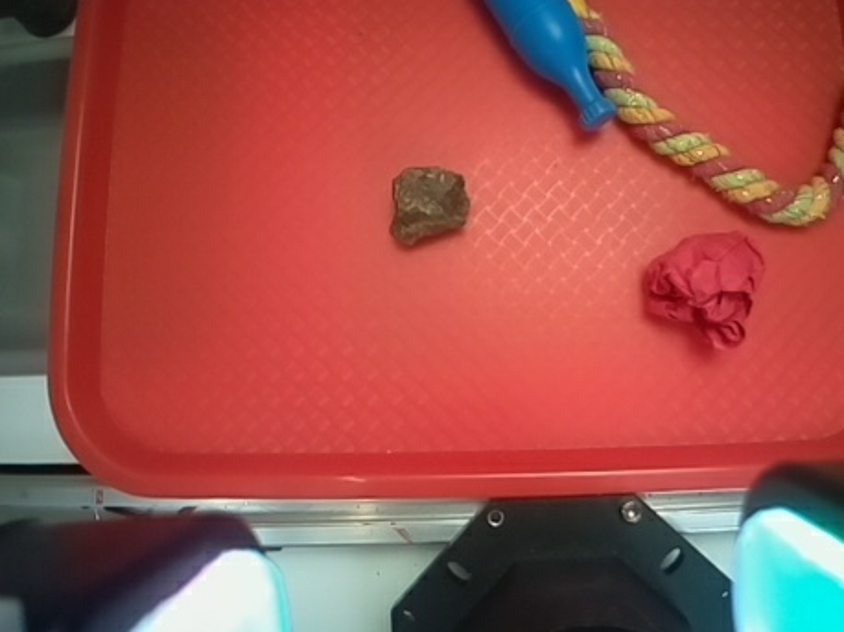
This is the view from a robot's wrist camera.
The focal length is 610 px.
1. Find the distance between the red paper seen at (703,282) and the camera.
Looks like 0.248 meters.
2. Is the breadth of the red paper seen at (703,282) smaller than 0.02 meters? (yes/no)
No.
